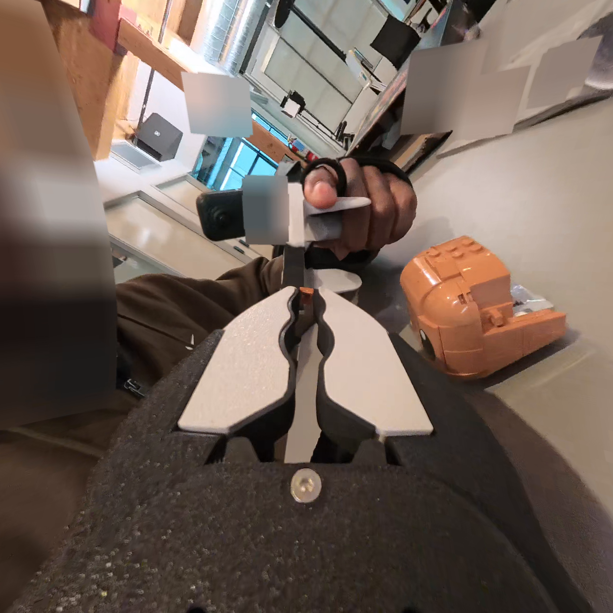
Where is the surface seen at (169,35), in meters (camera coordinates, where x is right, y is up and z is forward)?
(-1.770, 3.501, 3.328)

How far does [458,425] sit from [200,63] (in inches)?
195.31

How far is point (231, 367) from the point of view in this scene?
0.080 metres

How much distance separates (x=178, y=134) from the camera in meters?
3.717

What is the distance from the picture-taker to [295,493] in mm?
50

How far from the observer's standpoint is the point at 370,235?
0.218m

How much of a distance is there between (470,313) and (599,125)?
177 mm

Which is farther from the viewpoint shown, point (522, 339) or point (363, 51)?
point (363, 51)

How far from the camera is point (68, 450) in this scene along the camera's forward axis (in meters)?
0.219

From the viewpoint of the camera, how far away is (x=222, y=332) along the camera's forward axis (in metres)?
0.094

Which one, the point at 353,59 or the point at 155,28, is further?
the point at 155,28

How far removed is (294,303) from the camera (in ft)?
0.391

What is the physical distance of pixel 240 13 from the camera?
11.984 ft

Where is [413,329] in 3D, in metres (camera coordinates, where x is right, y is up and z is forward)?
(0.067, -0.014, 0.159)

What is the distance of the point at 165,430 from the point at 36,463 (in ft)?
0.815

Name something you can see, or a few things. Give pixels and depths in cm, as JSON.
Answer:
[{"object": "tiny orange brick", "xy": [306, 291], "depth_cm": 13.8}, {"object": "table", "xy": [497, 185], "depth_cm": 21.8}]

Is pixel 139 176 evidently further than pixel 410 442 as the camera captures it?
Yes

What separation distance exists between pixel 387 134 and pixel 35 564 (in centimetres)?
77.1
